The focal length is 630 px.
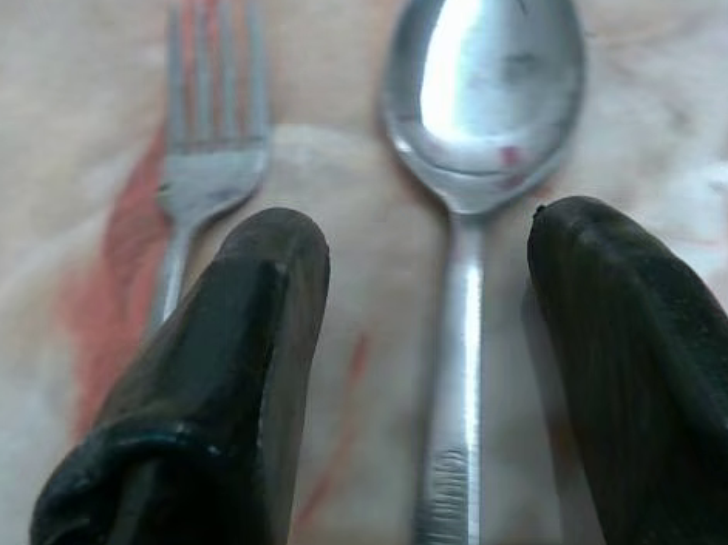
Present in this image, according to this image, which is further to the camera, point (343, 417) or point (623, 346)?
point (343, 417)

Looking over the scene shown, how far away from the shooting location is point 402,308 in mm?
106

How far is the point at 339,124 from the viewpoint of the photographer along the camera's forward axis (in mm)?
126

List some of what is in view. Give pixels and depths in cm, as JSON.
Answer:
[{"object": "spoon", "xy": [459, 281], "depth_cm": 10.3}]

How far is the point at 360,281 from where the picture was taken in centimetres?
11.0

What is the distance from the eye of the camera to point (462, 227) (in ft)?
0.354

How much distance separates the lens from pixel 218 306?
67 mm

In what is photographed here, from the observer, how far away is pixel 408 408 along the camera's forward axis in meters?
0.096

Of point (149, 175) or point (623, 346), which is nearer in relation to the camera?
point (623, 346)

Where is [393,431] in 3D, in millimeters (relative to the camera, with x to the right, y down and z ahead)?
(5, 24, 94)

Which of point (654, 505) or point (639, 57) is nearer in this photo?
point (654, 505)

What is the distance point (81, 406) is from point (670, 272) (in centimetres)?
9.3

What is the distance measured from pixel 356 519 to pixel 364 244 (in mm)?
48

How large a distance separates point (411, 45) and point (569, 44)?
0.031 meters

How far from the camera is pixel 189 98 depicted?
0.135 meters

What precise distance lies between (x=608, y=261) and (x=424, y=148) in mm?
48

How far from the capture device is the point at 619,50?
127mm

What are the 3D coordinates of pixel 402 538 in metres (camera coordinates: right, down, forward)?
(0.005, 0.037, 0.085)
